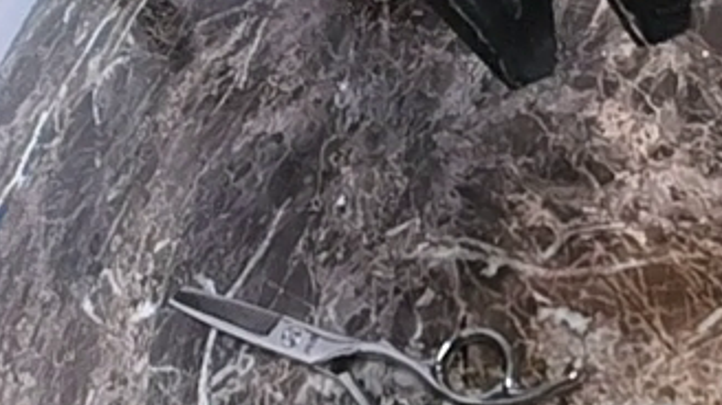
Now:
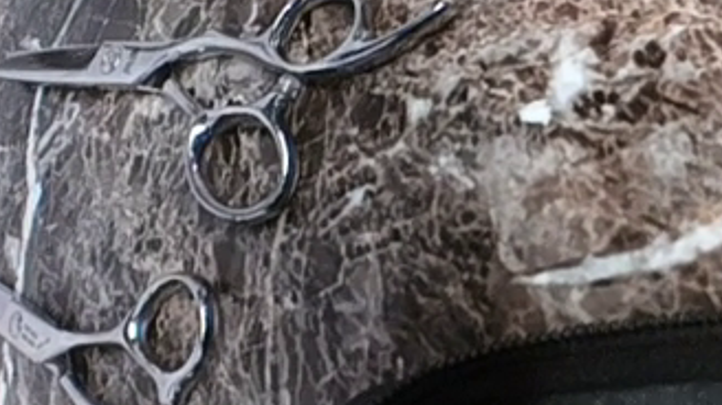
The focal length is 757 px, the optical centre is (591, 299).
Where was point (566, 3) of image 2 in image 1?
[667, 386]
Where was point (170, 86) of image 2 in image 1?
[345, 377]
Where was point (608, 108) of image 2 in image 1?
out of view
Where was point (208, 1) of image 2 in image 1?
[377, 306]
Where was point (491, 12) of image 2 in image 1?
[611, 382]
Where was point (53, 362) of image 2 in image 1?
out of view
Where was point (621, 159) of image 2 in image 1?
out of view
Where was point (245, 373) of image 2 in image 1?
out of view
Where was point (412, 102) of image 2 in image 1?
out of view
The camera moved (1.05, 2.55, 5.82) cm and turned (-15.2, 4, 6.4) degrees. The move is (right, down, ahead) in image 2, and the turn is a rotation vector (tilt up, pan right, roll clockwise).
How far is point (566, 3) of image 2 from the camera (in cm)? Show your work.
In image 1: (667, 386)
Lens distortion: too large to triangulate
Estimated depth ≈ 13.7 cm
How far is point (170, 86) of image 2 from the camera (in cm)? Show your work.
In image 1: (345, 377)
Lens distortion: too large to triangulate
Estimated depth ≈ 15.6 cm
